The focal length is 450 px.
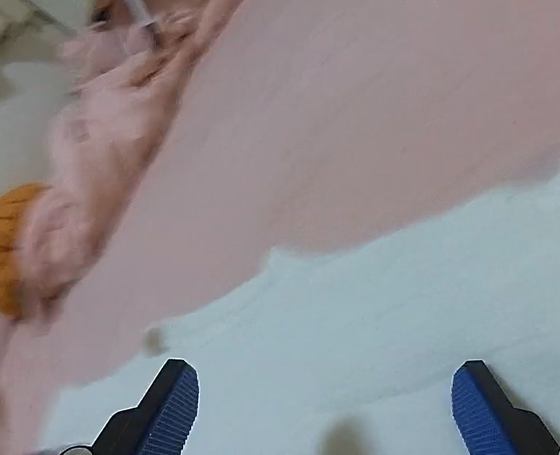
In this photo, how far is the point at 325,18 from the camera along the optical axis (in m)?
0.447

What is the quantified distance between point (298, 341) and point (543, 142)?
140mm

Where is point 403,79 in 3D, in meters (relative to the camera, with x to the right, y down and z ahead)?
(0.077, -0.096, 0.268)

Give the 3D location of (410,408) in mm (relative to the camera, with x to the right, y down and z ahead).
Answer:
(43, 61, 137)

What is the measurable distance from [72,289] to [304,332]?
2.104 feet

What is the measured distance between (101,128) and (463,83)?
0.642 m

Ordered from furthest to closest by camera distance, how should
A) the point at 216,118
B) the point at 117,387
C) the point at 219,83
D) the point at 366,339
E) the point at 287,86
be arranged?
the point at 219,83
the point at 216,118
the point at 287,86
the point at 117,387
the point at 366,339

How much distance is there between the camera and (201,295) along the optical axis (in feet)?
1.061

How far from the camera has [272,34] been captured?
574 millimetres

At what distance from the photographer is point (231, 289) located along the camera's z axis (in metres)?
0.293

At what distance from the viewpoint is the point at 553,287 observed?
4.75 inches

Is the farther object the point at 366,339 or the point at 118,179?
the point at 118,179

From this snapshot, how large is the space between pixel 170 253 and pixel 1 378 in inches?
37.05

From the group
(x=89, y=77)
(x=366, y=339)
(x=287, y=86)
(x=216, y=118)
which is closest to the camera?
(x=366, y=339)

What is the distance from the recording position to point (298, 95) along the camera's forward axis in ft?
1.257

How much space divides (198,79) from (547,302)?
766mm

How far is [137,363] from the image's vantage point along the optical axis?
1.095 ft

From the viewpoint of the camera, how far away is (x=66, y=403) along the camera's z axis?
15.92 inches

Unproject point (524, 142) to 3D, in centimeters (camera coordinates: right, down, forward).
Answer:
(10.4, -3.8, 17.0)

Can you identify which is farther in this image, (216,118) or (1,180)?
(1,180)

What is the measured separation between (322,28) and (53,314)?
687 mm

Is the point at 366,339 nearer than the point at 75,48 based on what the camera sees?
Yes

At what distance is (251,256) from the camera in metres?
0.296
